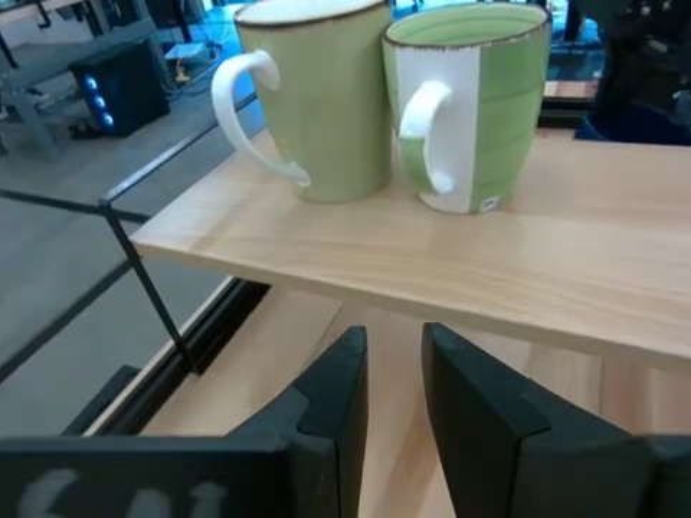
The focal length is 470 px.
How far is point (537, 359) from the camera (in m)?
0.367
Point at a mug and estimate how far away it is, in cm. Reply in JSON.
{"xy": [464, 51], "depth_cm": 21.5}
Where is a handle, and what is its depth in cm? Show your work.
Pixel: (432, 182)
Opposite edges: (424, 84), (427, 193)
Span in the image = sqrt((427 - 424)^2 + (193 - 84)^2) = 109 px
True span: about 5.5 cm
Distance = focal length * true span / span in the image = 470 * 5.5 / 109 = 23.7 cm
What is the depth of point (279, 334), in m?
0.426
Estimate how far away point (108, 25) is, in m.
3.204
